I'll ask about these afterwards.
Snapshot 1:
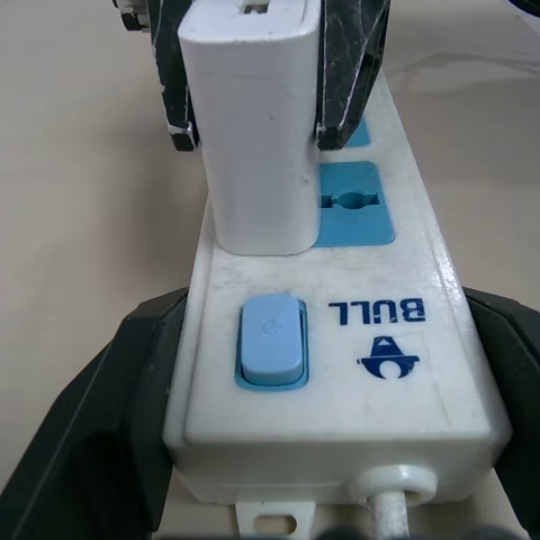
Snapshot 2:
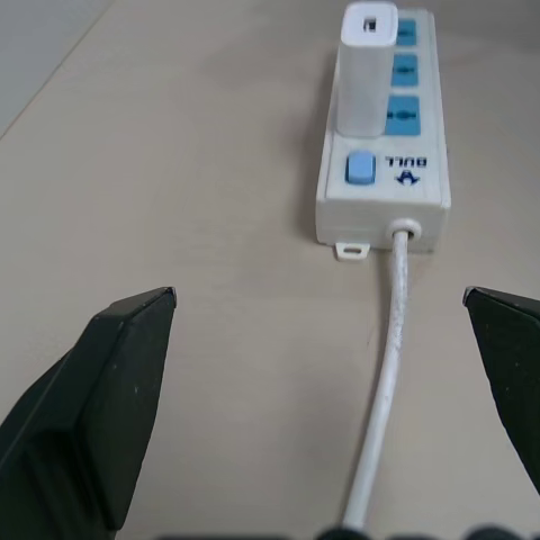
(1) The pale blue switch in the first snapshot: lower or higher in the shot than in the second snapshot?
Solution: lower
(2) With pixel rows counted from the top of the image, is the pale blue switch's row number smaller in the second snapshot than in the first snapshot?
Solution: yes
